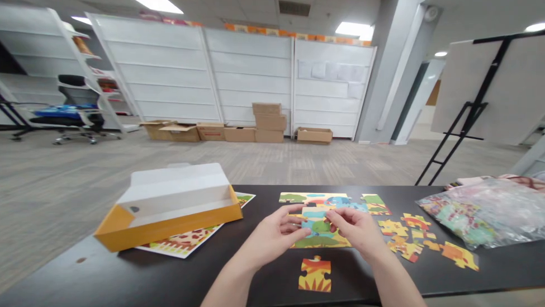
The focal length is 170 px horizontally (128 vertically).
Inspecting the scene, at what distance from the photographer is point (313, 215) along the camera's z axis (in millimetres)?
291

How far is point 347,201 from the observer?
456mm

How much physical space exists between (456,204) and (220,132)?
3.034 metres

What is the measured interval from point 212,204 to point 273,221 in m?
0.258

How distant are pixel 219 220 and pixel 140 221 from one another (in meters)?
0.184

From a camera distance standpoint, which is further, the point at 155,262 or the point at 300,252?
the point at 155,262

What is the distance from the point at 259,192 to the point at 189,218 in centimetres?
126.7

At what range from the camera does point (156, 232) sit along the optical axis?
37.4 centimetres

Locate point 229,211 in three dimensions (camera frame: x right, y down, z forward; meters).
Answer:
(-0.095, 0.173, 0.402)

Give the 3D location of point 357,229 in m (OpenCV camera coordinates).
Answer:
(0.132, 0.159, 0.234)

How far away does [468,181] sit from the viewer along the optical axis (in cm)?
43.7

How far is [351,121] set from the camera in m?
2.873

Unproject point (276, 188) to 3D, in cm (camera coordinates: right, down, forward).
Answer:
(4.0, 43.1, 163.0)

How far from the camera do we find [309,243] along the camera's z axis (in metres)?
0.316

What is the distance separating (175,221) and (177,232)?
0.104 feet

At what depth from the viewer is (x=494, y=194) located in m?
0.329

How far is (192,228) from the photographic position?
39.0 cm

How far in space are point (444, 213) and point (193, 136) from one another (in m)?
3.167

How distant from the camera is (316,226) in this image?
11.17 inches
